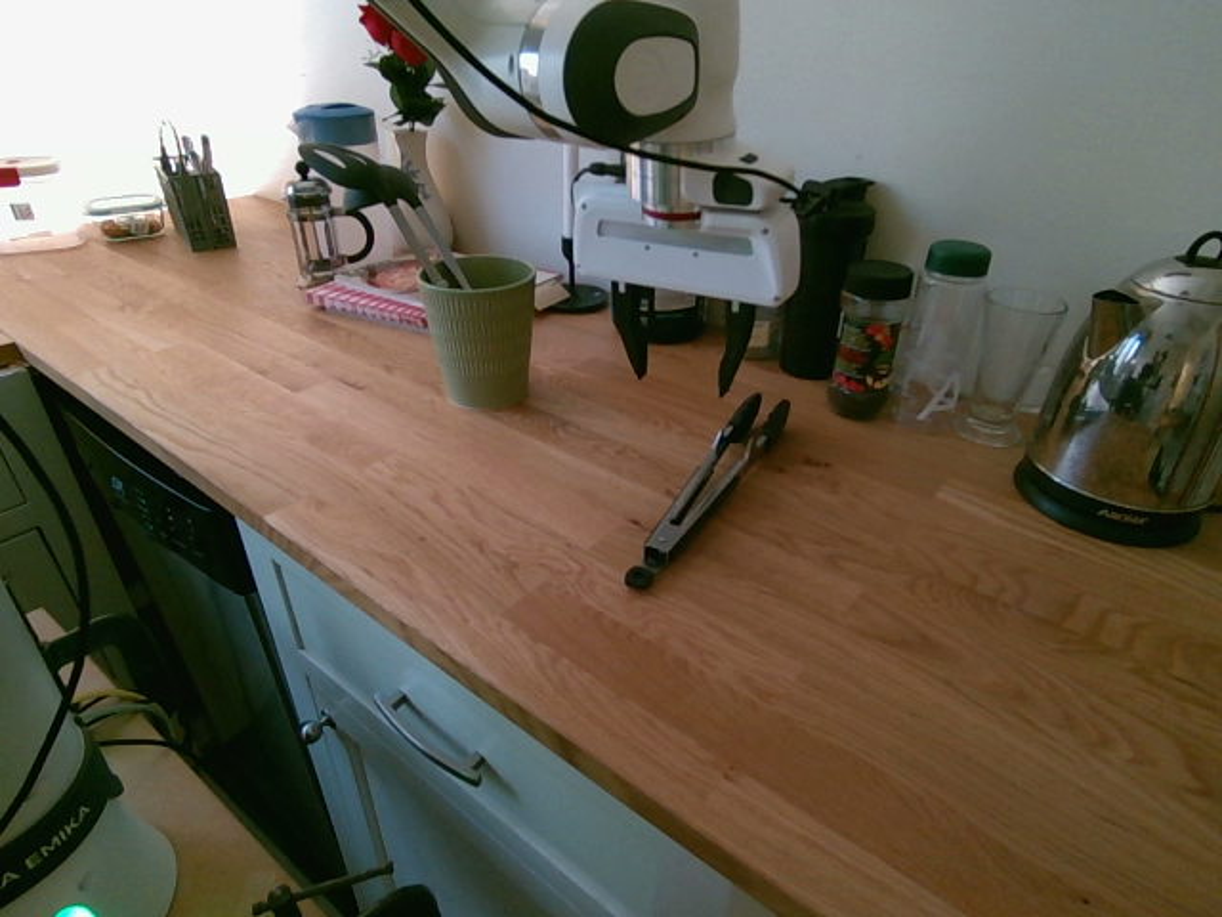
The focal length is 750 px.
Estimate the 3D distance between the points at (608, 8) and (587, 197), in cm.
19.0
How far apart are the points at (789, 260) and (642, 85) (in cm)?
17.7
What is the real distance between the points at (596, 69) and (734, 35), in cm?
13.3
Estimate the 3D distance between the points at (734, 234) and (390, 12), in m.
0.283
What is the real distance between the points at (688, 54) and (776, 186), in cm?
11.3
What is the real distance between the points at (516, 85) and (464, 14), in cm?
6.8
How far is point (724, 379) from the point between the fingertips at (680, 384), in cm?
5.4
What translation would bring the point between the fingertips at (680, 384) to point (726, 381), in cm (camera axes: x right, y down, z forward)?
3.7, 0.1, -4.1
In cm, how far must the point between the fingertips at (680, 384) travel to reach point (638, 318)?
7.4
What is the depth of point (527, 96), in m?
0.495
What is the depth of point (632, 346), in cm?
69.5
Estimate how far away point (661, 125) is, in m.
0.507
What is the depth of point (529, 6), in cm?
49.2
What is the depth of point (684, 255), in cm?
61.3
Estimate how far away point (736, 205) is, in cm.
55.4
